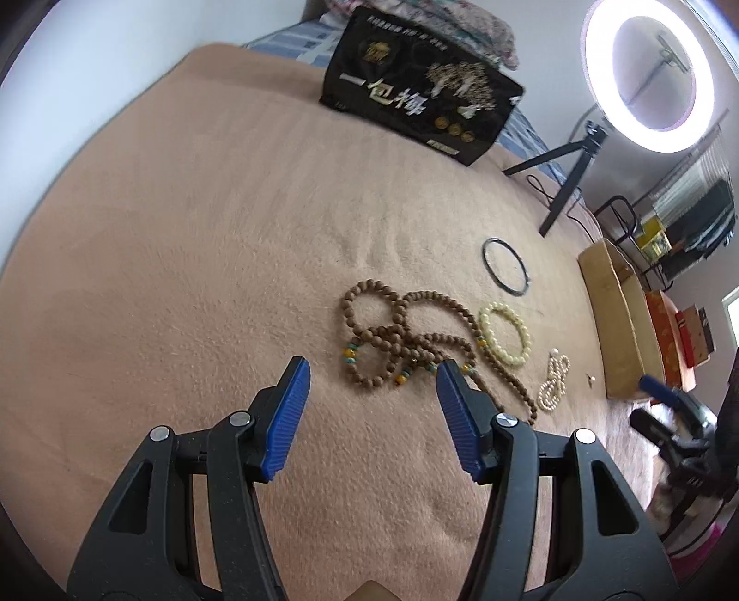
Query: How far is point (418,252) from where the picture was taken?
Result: 23.5 cm.
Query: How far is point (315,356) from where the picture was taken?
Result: 16.3 cm.
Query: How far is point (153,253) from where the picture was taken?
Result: 14.5 cm.
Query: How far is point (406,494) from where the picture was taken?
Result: 14.2 cm.
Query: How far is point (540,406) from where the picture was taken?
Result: 21.0 cm.
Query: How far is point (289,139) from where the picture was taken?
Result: 24.3 cm.
